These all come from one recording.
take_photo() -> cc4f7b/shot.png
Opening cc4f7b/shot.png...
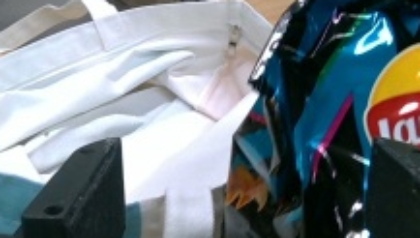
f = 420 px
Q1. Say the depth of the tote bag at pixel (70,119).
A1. about 14.0 inches

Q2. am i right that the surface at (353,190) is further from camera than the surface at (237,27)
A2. no

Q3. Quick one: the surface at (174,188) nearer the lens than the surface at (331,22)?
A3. no

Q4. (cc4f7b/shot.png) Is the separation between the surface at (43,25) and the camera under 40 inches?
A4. yes

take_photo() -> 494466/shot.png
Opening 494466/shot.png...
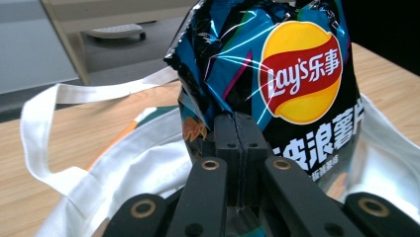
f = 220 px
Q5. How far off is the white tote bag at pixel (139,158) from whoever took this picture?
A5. about 8.3 inches

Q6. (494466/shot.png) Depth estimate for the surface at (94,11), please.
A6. about 42.1 inches

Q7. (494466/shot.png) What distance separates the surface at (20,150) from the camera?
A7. about 10.7 inches

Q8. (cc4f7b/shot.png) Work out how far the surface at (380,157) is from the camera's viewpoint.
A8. about 3.7 inches

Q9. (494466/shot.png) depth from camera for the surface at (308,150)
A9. about 5.3 inches

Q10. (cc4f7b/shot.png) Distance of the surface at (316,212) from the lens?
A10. about 5.1 inches

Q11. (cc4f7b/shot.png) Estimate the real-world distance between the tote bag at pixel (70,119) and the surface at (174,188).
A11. about 7.2 inches

